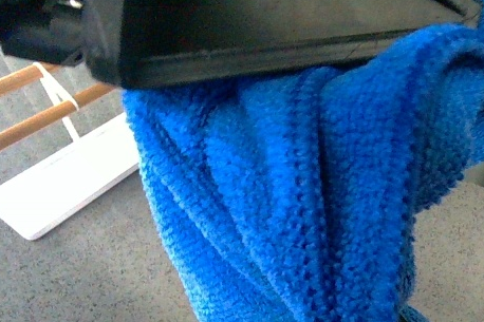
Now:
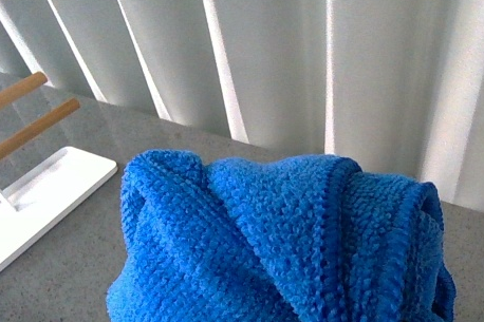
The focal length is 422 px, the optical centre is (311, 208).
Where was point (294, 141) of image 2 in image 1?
hidden
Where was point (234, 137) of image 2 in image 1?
hidden
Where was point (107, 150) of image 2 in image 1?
hidden
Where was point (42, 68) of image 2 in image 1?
hidden
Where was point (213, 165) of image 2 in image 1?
moved
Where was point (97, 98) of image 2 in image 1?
hidden
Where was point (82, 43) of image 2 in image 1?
hidden
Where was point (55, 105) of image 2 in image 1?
hidden
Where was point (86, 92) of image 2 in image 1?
hidden
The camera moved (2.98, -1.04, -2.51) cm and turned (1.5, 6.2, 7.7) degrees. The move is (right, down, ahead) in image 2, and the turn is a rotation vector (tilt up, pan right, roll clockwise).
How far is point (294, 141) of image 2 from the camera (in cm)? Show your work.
Match in image 1: hidden, so can't triangulate
Estimated depth ~ 65.1 cm
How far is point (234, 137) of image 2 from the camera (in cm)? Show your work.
Match in image 1: hidden, so can't triangulate
Estimated depth ~ 65.3 cm
